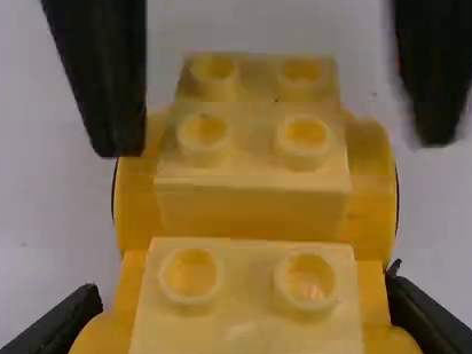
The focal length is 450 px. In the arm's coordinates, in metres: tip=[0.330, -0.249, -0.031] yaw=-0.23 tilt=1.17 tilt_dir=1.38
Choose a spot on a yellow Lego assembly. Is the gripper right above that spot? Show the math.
Yellow Lego assembly: pixel (253, 209)
Where the gripper would land: (242, 305)
Offset right in the picture ≈ 0.004 m
Offset up in the picture ≈ 0.004 m
Picture right, in the arm's axes = (cos(yaw), sin(yaw)) = (cos(-0.23), sin(-0.23)) = (0.974, -0.228)
Picture up, in the arm's axes = (-sin(yaw), cos(yaw)) = (0.228, 0.974)
Move = offset right * picture right + offset up * picture up = 0.004 * (0.974, -0.228) + 0.004 * (0.228, 0.974) = (0.005, 0.003) m
Target = tip + move = (0.330, -0.249) + (0.005, 0.003) = (0.335, -0.246) m
Length of the move = sqrt(0.005^2 + 0.003^2) = 0.006 m
Lined up (within 0.02 m)? 0.006 < 0.02, so yes
